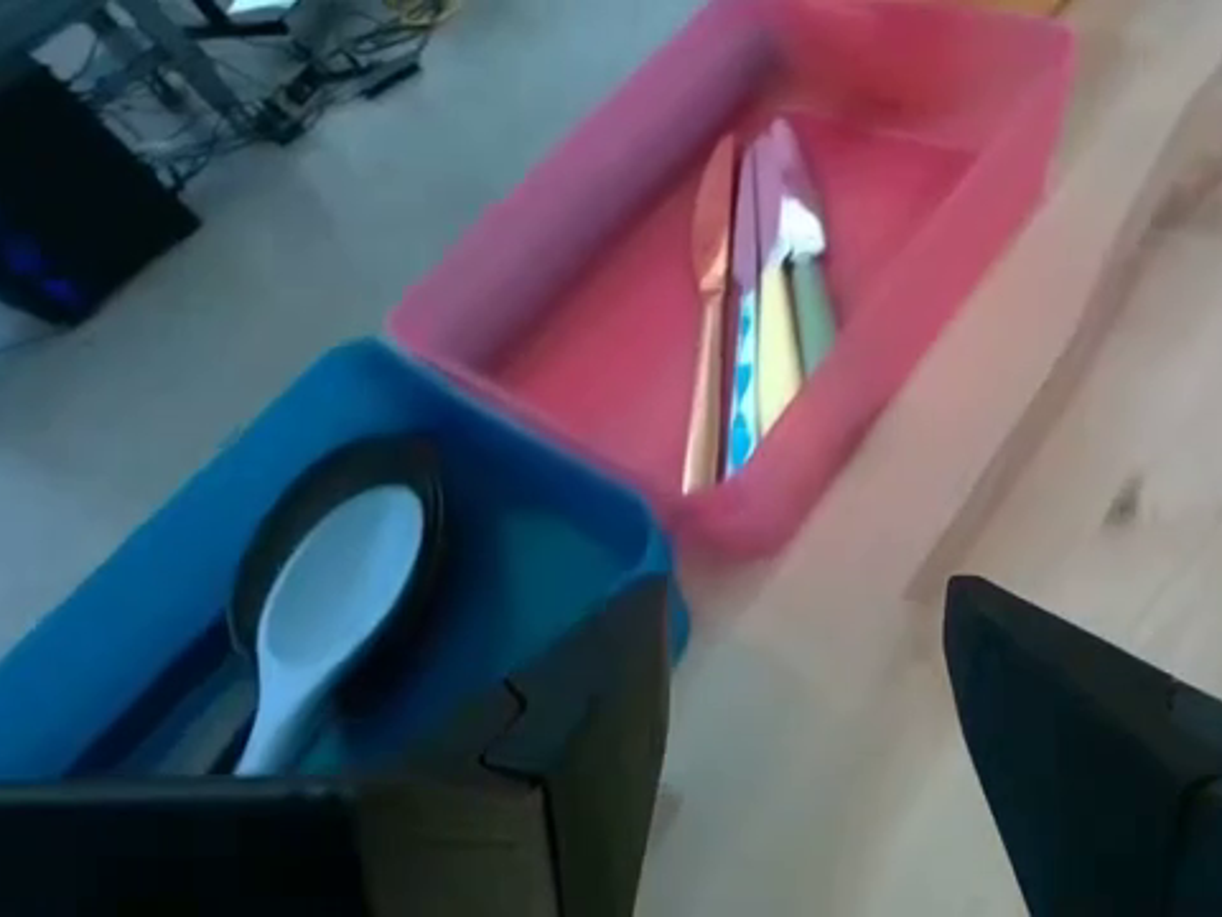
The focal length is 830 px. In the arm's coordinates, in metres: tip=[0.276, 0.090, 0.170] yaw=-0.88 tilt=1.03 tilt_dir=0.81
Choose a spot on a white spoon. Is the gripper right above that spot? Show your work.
White spoon: at (322, 592)
Where the gripper would land: (890, 879)
Gap right in the picture ≈ -0.192 m
Gap up in the picture ≈ 0.096 m
Picture right, in the arm's axes = (cos(yaw), sin(yaw)) = (cos(-0.88), sin(-0.88)) = (0.637, -0.771)
Picture up, in the arm's axes = (-sin(yaw), cos(yaw)) = (0.771, 0.637)
Move = gap right × picture right + gap up × picture up = -0.192 × (0.637, -0.771) + 0.096 × (0.771, 0.637) = (-0.048, 0.209) m
Goal = tip + move = (0.276, 0.090) + (-0.048, 0.209) = (0.228, 0.299) m
Length of the move = √((-0.048)² + 0.209²) = 0.214 m
Lined up (within 0.02 m)? 0.214 ≥ 0.02, so no
